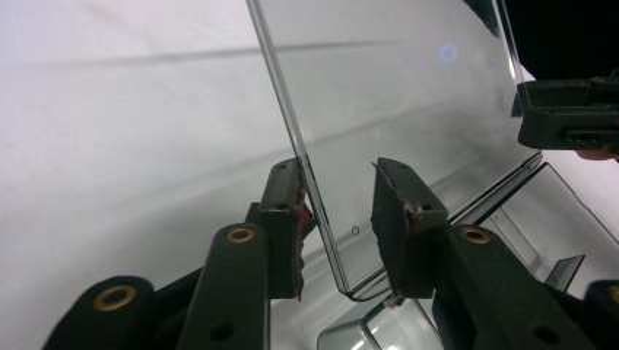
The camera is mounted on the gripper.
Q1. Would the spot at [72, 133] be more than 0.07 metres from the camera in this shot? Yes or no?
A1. Yes.

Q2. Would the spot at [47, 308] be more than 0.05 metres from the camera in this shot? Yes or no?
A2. Yes.

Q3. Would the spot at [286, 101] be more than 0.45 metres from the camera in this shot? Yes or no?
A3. No.

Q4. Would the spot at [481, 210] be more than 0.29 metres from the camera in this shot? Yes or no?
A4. No.

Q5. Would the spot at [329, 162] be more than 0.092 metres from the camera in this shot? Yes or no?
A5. Yes.

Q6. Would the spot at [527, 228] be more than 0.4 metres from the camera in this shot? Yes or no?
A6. No.

